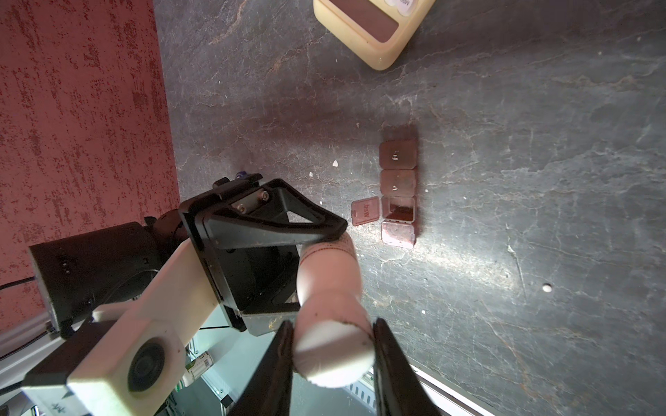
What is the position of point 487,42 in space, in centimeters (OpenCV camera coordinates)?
(14.1, -13.4, 20.9)

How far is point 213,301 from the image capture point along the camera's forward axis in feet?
0.55

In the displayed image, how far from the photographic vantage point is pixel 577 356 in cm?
22.0

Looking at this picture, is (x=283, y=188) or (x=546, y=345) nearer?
(x=283, y=188)

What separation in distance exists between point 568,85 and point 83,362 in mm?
336

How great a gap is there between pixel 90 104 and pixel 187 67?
24.0 cm

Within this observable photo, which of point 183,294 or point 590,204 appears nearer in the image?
point 183,294

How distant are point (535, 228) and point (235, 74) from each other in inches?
18.46

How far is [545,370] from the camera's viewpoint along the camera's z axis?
23.7 cm

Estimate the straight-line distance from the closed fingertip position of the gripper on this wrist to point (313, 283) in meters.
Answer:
0.02

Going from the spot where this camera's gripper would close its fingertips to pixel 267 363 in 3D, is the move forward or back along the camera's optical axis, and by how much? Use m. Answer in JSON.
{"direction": "back", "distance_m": 0.023}

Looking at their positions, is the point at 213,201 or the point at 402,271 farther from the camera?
the point at 402,271

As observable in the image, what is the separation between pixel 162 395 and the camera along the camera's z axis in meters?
0.12

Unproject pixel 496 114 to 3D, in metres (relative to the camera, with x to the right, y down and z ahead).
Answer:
(0.155, -0.076, 0.216)

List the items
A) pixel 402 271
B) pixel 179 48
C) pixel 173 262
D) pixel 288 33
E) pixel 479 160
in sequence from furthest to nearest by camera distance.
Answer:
pixel 179 48 > pixel 288 33 > pixel 402 271 > pixel 479 160 > pixel 173 262

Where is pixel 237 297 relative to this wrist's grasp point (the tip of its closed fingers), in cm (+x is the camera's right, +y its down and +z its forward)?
(-6.2, 1.1, 6.6)

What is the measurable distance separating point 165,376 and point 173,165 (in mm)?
700

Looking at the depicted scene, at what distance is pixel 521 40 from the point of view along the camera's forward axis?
0.20 metres

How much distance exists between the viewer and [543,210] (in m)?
0.21

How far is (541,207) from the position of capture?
212mm

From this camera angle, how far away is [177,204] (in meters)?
0.71

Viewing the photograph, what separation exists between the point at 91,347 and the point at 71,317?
0.293ft

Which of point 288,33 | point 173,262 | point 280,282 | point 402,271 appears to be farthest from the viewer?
point 288,33

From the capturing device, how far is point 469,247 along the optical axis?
0.25m

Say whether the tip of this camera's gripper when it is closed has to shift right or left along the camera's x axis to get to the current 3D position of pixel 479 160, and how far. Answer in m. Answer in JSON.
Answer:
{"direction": "right", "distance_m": 0.149}

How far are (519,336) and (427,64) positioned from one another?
0.28 m

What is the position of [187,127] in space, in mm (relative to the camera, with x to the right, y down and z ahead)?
(-330, -163, 546)
